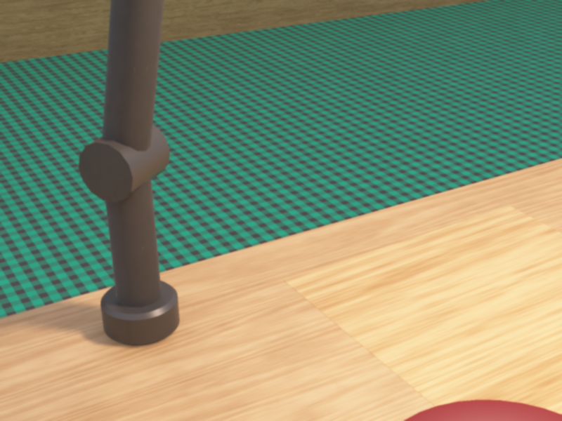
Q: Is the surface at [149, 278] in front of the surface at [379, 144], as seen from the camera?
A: yes
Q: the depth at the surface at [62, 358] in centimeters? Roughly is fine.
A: 86 centimetres
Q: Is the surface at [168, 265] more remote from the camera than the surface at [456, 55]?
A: no
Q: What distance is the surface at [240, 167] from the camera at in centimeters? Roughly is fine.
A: 278 centimetres
